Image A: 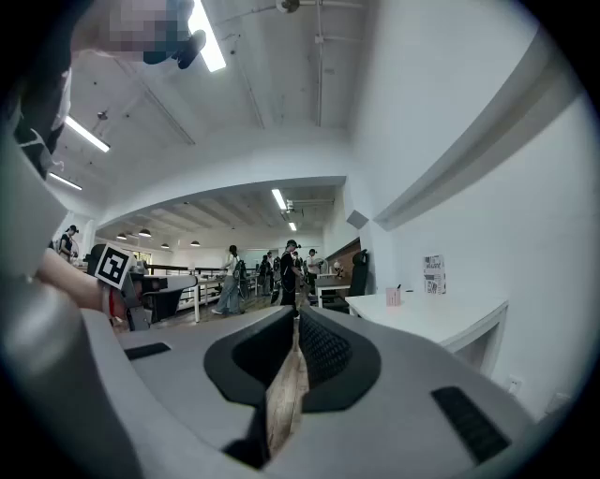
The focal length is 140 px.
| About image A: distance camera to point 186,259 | 4.84 metres |
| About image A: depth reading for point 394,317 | 0.52 metres |
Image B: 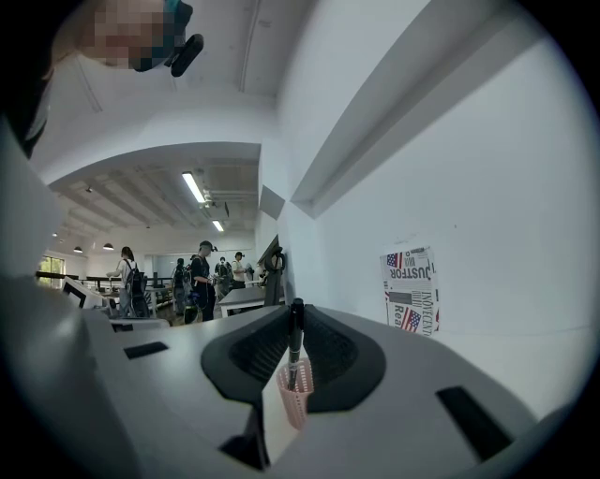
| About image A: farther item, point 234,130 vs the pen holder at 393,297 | Point 234,130 |
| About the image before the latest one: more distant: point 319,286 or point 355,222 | Point 319,286 |
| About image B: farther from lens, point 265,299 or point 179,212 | Point 179,212 |
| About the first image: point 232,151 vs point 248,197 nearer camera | Point 232,151 |
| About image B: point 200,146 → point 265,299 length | 1.48 metres |
